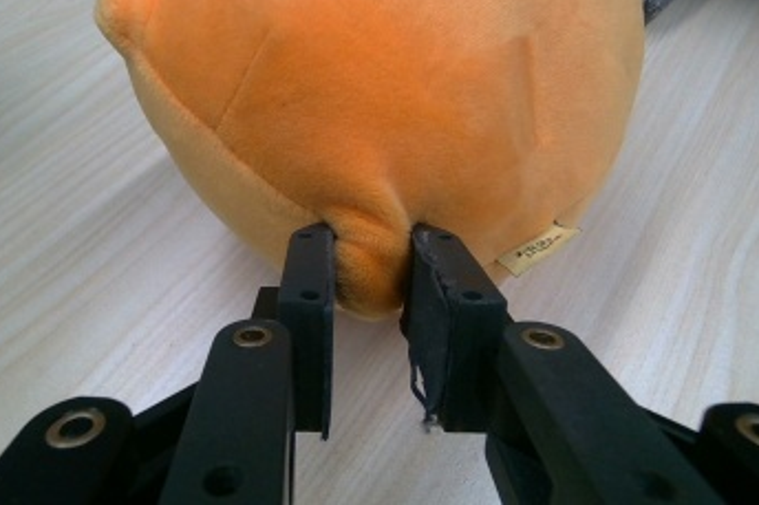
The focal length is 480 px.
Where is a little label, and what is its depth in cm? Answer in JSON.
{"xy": [537, 245], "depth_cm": 11.1}
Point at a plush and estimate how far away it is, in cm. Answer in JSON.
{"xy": [382, 98], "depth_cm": 9.0}
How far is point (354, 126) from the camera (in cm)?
9.2
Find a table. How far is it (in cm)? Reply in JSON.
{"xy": [62, 263], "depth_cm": 17.8}
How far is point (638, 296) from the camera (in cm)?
16.3
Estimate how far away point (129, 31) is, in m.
0.106
